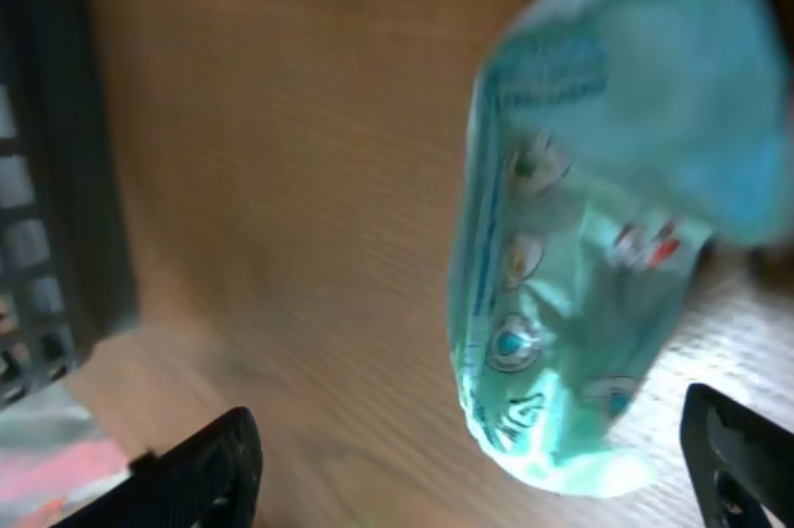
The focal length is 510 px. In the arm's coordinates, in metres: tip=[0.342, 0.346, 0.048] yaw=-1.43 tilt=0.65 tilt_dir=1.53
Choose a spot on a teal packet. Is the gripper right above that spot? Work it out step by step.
Teal packet: at (583, 258)
Spot straight below the gripper: (468, 428)
Gap right in the picture ≈ 0.013 m
Gap up in the picture ≈ 0.034 m
Picture right, in the arm's axes = (cos(yaw), sin(yaw)) = (cos(-1.43), sin(-1.43)) = (0.140, -0.990)
Picture up, in the arm's axes = (-sin(yaw), cos(yaw)) = (0.990, 0.140)
Move = gap right × picture right + gap up × picture up = 0.013 × (0.140, -0.990) + 0.034 × (0.990, 0.140) = (0.035, -0.008) m
New position = tip + move = (0.342, 0.346) + (0.035, -0.008) = (0.377, 0.338) m
Distance to move = √(0.035² + (-0.008)²) = 0.036 m
Lined up (within 0.02 m)? 0.036 ≥ 0.02, so no
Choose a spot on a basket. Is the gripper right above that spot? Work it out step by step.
Basket: at (25, 211)
Spot straight below the gripper: (468, 428)
Gap right in the picture ≈ -0.292 m
Gap up in the picture ≈ 0.001 m
Picture right, in the arm's axes = (cos(yaw), sin(yaw)) = (cos(-1.43), sin(-1.43)) = (0.140, -0.990)
Picture up, in the arm's axes = (-sin(yaw), cos(yaw)) = (0.990, 0.140)
Move = gap right × picture right + gap up × picture up = -0.292 × (0.140, -0.990) + 0.001 × (0.990, 0.140) = (-0.040, 0.289) m
New position = tip + move = (0.342, 0.346) + (-0.040, 0.289) = (0.302, 0.635) m
Distance to move = √((-0.040)² + 0.289²) = 0.292 m
Lined up (within 0.02 m)? 0.292 ≥ 0.02, so no
